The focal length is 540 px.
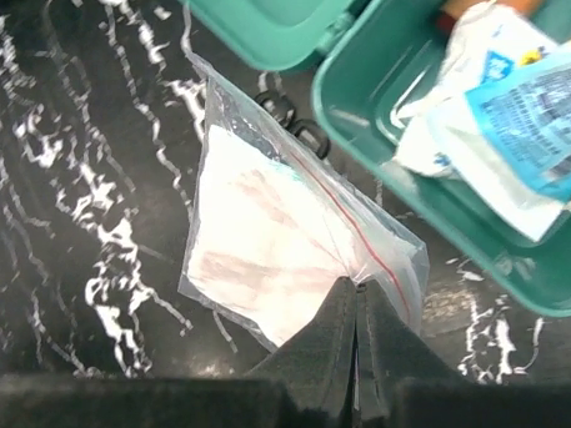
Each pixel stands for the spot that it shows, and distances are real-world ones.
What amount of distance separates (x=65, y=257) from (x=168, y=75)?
0.539 ft

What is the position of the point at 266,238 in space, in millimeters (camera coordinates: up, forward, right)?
(-8, 167, -5)

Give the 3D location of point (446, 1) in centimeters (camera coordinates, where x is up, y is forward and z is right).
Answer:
(12.1, 29.7, 9.1)

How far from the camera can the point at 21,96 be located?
1.447 ft

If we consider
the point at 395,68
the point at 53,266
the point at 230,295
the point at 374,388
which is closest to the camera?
the point at 374,388

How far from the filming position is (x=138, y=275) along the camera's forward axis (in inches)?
16.81

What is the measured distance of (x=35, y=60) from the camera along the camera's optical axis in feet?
1.422

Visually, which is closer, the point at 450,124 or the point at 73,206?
the point at 450,124

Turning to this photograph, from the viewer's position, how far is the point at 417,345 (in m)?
0.092

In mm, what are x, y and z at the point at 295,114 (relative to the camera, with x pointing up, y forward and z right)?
(68, 372, 8)

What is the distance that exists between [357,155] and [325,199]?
0.092 meters

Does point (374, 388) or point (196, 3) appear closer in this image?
point (374, 388)

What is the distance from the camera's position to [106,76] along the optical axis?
1.364 ft

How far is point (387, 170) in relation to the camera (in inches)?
9.77

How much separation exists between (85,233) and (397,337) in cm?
38.2

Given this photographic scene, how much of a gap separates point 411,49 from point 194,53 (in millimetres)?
156

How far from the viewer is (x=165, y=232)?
1.363 ft

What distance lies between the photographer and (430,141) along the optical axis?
0.948 ft

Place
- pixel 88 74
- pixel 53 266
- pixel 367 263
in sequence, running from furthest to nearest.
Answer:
pixel 53 266 > pixel 88 74 > pixel 367 263

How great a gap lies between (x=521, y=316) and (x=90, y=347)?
0.327 meters

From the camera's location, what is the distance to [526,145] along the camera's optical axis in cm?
25.7

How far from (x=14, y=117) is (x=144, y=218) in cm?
13.1

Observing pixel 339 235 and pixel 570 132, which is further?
pixel 570 132
